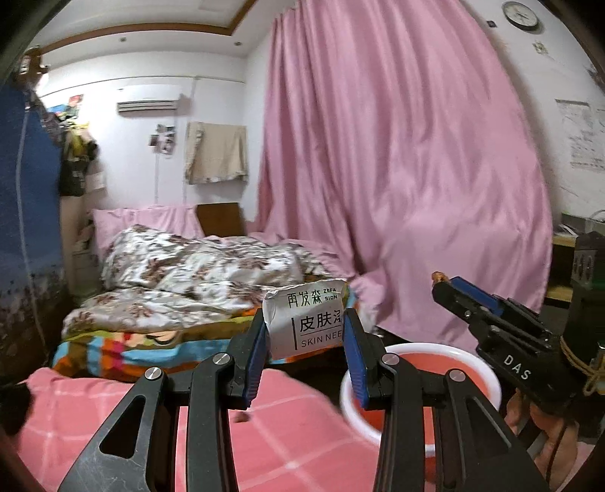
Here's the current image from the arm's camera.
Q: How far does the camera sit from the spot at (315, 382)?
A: roughly 75.5 centimeters
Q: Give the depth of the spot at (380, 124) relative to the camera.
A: roughly 89.0 centimeters
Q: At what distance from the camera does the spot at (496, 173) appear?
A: roughly 45.3 centimeters
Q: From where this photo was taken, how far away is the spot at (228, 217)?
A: roughly 256.8 centimeters
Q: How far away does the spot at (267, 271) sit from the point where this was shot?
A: roughly 104.1 centimeters
